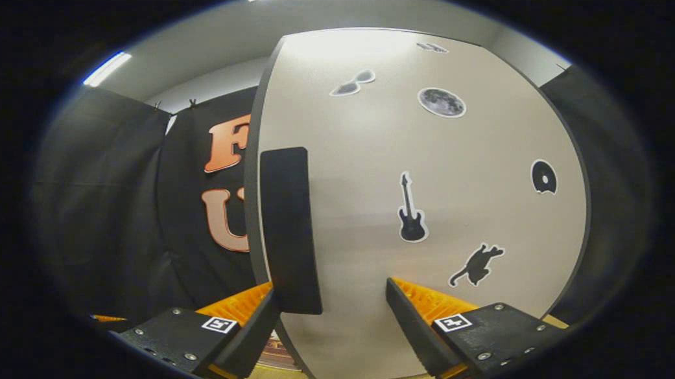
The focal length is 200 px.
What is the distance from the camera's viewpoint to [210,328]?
0.049 metres

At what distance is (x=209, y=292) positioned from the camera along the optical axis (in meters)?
0.517

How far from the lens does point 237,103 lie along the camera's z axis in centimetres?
73.3

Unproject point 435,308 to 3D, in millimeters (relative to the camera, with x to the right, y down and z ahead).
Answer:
(59, 76, 82)

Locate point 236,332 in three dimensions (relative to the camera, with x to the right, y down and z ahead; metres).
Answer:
(-0.048, 0.074, 0.056)

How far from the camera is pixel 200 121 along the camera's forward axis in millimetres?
666

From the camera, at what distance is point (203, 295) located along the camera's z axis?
495 millimetres

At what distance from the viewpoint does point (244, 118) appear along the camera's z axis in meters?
0.751

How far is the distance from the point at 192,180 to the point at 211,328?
2.784ft

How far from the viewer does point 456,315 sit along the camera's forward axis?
61mm

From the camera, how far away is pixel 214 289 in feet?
1.771

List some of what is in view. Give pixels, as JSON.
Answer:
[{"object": "long black vertical handle", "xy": [288, 229]}, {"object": "moon", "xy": [442, 102]}, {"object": "guitar", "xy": [411, 211]}, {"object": "cat", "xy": [476, 265]}]
